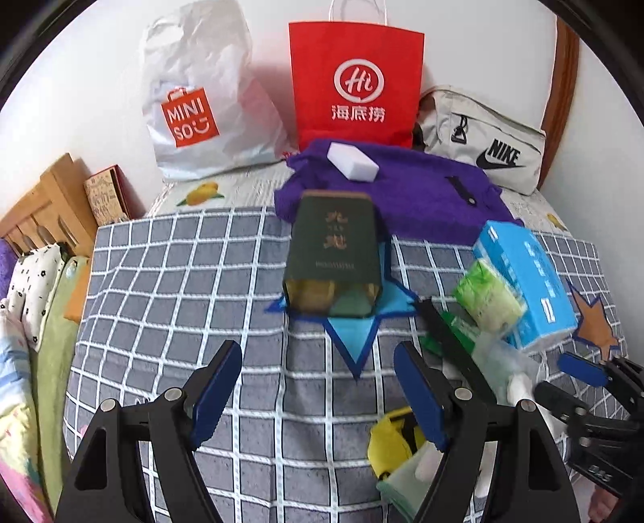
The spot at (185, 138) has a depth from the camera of 31.0 centimetres.
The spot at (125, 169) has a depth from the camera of 51.5 centimetres.
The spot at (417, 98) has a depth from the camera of 33.2 centimetres.
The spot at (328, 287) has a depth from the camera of 19.6 centimetres.
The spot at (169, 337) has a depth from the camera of 21.9 centimetres.
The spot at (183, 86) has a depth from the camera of 23.6 centimetres.
